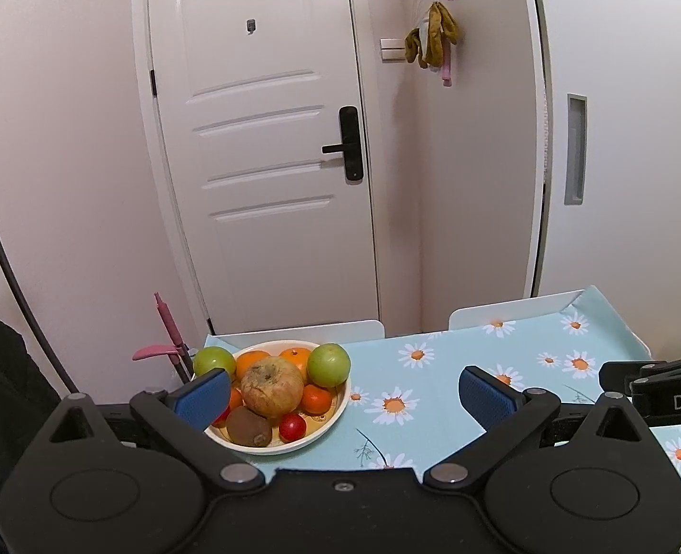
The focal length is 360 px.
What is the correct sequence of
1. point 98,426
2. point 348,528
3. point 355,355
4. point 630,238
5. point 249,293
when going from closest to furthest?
point 348,528 → point 98,426 → point 355,355 → point 630,238 → point 249,293

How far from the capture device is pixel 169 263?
131.4cm

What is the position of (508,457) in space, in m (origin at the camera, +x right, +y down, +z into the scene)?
(0.036, 0.039, 0.064)

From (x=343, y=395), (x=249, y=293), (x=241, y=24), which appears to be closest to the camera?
(x=343, y=395)

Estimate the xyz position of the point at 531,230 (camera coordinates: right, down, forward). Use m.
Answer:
(0.334, -0.085, 0.557)

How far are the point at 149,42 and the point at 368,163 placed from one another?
995mm

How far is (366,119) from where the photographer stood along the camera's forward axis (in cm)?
119.2

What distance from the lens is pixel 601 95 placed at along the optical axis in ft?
1.452

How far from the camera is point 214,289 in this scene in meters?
1.456

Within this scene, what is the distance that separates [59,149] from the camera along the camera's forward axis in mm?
665

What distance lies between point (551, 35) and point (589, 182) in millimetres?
272

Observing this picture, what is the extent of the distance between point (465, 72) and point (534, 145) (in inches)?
12.30

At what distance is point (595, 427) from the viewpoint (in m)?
0.065

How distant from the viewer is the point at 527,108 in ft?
1.594

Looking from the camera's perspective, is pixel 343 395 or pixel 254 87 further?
pixel 254 87

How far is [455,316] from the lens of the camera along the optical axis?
53.5cm

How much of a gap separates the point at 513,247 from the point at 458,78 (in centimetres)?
43.5

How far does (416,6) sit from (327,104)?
1.566ft

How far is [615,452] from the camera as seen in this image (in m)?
0.053

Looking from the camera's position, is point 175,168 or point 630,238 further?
point 175,168

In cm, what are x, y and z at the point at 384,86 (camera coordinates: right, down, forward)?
(15.3, -68.4, 114.0)

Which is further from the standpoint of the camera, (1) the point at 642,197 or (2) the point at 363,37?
(2) the point at 363,37

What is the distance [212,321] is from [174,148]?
0.767 meters
